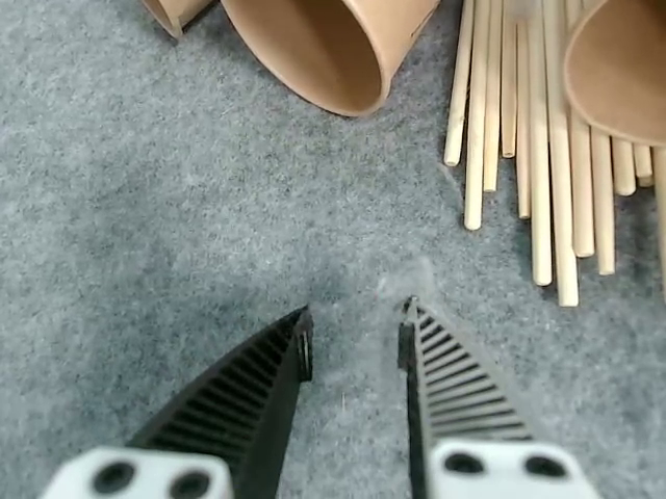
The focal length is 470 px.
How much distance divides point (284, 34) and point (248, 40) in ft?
0.054

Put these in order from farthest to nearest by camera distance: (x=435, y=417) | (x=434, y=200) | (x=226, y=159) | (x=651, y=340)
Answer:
(x=226, y=159) → (x=434, y=200) → (x=651, y=340) → (x=435, y=417)

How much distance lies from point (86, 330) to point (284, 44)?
14.4cm

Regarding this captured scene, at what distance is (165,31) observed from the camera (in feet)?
0.757

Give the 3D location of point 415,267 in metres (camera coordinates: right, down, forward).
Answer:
(0.030, 0.007, 0.169)

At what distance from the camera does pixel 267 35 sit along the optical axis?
192 millimetres

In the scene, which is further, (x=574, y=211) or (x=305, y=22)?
(x=305, y=22)

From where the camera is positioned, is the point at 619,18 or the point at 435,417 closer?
the point at 435,417

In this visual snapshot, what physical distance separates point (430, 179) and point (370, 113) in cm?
3.8

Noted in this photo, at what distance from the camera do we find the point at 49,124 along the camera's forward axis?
0.234 meters

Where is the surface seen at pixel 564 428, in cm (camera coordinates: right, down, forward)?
(7.1, 5.5, 14.4)

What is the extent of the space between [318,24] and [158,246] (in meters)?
0.116

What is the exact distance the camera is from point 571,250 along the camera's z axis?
0.150 m

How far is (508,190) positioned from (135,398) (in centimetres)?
16.0

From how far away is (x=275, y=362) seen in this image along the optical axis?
11.3cm

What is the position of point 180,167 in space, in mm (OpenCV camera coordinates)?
(-67, -35, 206)

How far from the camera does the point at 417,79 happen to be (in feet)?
0.620

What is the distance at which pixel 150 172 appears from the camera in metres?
0.210

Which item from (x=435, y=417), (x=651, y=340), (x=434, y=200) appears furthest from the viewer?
(x=434, y=200)

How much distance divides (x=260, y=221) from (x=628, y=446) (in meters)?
0.145

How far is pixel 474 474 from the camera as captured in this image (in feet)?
0.231

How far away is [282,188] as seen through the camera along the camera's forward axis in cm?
19.1

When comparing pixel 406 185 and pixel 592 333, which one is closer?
pixel 592 333
